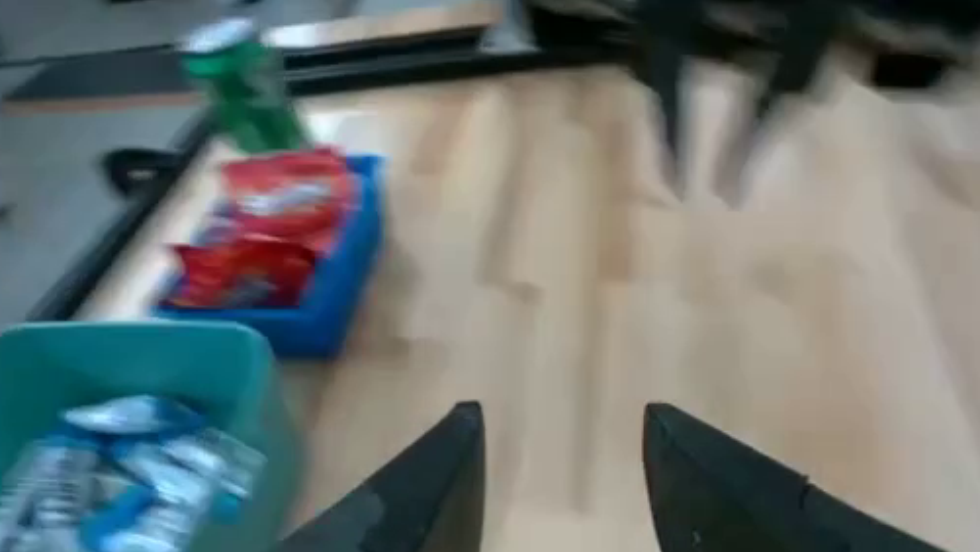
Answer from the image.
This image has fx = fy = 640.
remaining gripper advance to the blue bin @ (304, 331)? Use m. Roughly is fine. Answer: 0.25 m
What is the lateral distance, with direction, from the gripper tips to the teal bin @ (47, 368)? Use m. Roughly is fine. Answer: Left 0.28 m
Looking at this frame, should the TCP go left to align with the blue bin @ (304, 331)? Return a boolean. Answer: True
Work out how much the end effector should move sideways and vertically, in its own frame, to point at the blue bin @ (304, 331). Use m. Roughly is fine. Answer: Left 0.13 m / down 0.08 m
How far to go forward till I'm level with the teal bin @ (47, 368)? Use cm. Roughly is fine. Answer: 24 cm
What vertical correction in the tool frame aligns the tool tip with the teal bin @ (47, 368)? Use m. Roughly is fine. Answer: Down 0.10 m
